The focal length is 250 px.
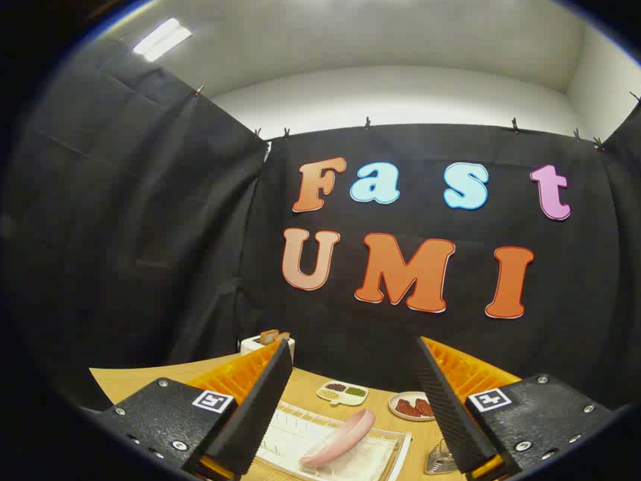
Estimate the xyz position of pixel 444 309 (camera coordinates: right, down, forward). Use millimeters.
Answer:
(438, 286, 767)

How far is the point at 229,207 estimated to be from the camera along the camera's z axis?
4.092 ft

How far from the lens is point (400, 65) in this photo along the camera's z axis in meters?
1.740

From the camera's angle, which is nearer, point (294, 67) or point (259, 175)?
point (259, 175)

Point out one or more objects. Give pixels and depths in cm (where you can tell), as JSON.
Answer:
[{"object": "round plate", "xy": [412, 406], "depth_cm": 56.9}, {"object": "wire basket", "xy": [439, 460]}, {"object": "wooden table", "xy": [166, 377]}, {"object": "small divided dish", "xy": [342, 392], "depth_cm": 68.4}, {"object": "clear dish rack", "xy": [360, 470]}]

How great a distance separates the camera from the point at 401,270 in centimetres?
88.8

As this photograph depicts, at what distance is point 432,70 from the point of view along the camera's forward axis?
61.42 inches

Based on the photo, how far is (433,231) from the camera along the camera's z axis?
86.5 centimetres

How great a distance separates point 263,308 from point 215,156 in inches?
37.12

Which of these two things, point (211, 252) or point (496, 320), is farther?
point (211, 252)

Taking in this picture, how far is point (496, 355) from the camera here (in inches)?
24.01

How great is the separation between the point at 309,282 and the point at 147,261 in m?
0.755

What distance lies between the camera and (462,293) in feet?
2.458

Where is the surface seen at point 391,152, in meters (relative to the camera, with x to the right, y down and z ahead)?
(0.325, -0.483, 1.061)

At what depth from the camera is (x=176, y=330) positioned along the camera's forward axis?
95.6 centimetres

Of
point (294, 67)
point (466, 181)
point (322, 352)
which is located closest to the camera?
point (466, 181)

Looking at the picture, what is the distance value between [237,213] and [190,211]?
28.3 cm

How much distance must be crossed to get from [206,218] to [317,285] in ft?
2.160
